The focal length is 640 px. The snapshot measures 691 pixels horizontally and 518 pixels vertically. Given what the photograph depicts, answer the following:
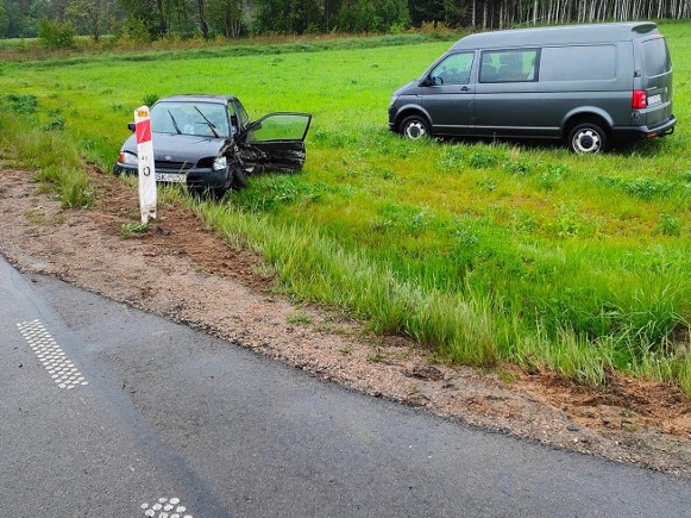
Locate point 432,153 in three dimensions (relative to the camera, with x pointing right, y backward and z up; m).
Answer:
(1.63, -11.93, 2.00)

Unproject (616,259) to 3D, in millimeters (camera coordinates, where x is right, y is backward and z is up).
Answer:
(2567, -6114, 8)

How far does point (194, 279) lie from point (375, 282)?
1.61 meters

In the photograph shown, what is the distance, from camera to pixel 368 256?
21.3ft

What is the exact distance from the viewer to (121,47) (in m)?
50.0

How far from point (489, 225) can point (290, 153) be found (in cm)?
375

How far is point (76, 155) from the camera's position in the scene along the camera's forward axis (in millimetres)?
10398

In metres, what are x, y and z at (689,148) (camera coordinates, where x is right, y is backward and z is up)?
(6.20, -11.52, 2.01)

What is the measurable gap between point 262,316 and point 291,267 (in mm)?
919

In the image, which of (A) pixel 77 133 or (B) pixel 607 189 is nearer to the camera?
(B) pixel 607 189

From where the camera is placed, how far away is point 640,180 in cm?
903

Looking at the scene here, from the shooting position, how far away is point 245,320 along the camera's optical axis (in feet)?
15.4

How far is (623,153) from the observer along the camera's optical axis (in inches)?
451

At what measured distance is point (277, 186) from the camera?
9.55 metres

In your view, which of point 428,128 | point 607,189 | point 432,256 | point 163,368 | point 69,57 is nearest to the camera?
point 163,368

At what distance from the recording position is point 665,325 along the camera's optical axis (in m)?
4.67

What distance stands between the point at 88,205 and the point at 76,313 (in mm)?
3259

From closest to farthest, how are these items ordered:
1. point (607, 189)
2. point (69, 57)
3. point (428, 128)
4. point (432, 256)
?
point (432, 256), point (607, 189), point (428, 128), point (69, 57)

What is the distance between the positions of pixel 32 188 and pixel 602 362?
7.65 metres

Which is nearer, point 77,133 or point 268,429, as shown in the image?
point 268,429

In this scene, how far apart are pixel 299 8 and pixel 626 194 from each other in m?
62.3

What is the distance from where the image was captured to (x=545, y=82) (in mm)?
11489

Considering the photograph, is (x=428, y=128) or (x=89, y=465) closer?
(x=89, y=465)
